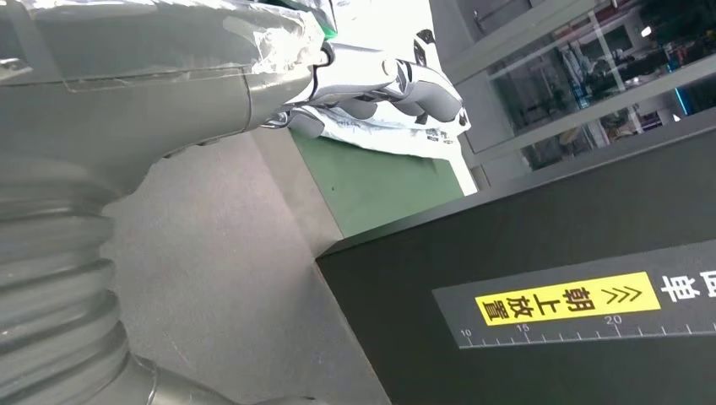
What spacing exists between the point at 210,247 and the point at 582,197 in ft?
0.64

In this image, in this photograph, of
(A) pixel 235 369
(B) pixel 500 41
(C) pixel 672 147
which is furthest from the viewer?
(B) pixel 500 41

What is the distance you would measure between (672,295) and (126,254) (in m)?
0.25

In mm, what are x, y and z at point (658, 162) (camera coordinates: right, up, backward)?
(120, 18, -145)

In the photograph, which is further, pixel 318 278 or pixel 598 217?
pixel 318 278

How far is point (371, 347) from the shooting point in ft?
0.88

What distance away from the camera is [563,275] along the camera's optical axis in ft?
0.59

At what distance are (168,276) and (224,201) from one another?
5.7cm

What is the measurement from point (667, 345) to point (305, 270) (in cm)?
20.4

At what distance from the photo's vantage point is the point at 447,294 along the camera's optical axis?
0.717 feet

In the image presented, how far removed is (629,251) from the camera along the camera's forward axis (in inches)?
6.32

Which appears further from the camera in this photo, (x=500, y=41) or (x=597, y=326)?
(x=500, y=41)

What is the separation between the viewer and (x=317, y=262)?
268 mm

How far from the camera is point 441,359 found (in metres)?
0.24

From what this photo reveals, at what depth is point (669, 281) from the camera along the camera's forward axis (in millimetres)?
156

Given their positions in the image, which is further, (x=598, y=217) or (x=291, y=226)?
(x=291, y=226)

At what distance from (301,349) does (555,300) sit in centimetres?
15.4

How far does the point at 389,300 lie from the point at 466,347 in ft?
0.18

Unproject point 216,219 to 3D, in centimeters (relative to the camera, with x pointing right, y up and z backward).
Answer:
(-8.6, -0.8, -21.7)

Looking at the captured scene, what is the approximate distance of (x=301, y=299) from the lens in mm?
248

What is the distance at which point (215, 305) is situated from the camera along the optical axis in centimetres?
20.2

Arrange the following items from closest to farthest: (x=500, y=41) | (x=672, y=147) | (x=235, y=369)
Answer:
(x=672, y=147), (x=235, y=369), (x=500, y=41)

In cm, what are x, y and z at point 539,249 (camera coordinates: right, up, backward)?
(9.0, -2.2, -18.1)
